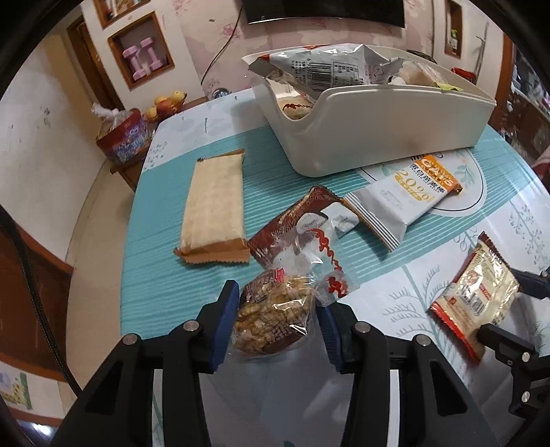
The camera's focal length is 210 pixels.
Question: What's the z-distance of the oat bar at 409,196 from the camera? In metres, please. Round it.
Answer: About 0.13 metres.

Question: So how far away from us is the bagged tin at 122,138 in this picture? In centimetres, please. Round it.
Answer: About 62 centimetres.

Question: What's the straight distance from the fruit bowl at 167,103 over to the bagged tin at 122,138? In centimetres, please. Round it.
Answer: About 28 centimetres.

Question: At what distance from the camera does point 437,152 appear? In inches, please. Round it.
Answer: About 7 inches.

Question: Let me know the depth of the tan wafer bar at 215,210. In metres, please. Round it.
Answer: About 0.17 metres.

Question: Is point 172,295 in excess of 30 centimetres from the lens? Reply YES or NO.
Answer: NO.

